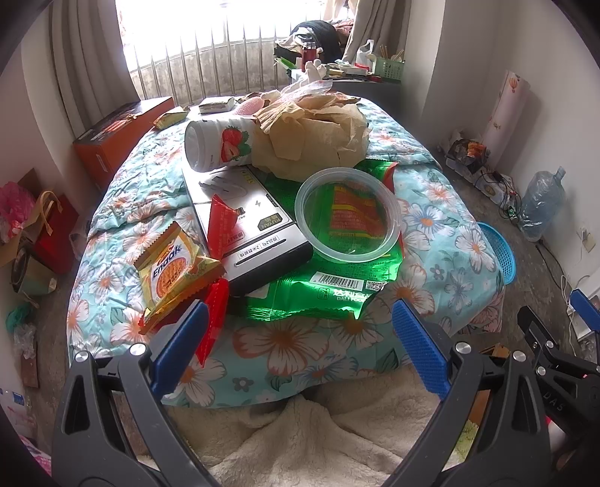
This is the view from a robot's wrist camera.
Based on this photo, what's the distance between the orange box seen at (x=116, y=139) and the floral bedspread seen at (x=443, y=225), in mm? 1072 mm or so.
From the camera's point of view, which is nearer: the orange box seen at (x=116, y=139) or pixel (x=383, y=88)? That would be the orange box seen at (x=116, y=139).
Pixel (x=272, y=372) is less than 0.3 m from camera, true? yes
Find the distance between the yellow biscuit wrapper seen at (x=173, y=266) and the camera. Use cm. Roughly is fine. It's 18 cm away.
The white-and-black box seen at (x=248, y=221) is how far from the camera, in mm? Looks like 204 mm.
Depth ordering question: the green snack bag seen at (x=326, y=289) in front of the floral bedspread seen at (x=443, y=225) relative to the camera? yes
